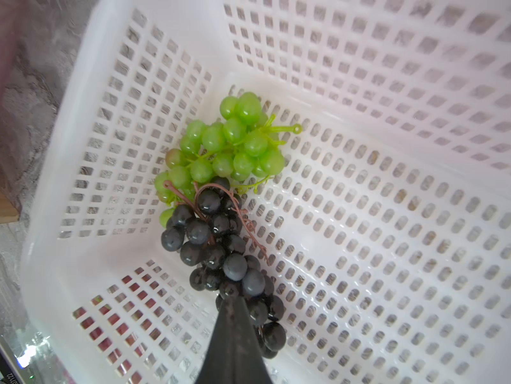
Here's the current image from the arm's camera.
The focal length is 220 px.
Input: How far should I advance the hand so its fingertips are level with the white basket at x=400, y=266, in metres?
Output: around 0.059 metres
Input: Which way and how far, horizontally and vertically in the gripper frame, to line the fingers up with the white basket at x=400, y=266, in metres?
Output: right by 0.128 metres, down by 0.033 metres
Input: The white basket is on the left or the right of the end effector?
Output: right
